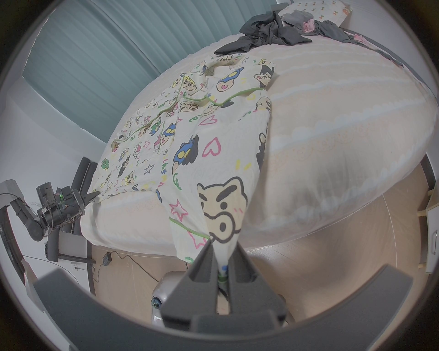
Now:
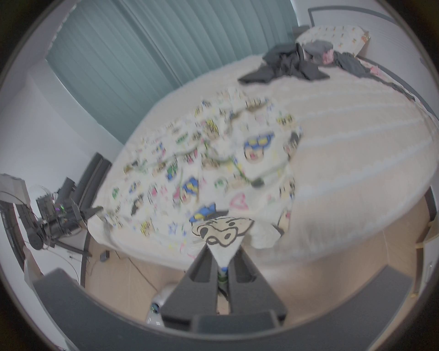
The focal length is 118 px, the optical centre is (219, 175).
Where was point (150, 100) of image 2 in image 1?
[131, 93]
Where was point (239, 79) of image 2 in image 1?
[216, 52]
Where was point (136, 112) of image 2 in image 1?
[118, 107]
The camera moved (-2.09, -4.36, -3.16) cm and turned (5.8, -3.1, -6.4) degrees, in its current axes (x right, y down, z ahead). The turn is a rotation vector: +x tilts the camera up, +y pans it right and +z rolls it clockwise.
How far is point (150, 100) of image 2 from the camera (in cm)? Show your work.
Same point in image 1: (131, 93)
Lens distortion: too large to triangulate
Depth by eye ≈ 139.5 cm
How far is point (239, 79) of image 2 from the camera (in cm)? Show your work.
Same point in image 1: (216, 52)
Lens distortion: too large to triangulate
Depth by eye ≈ 38.8 cm
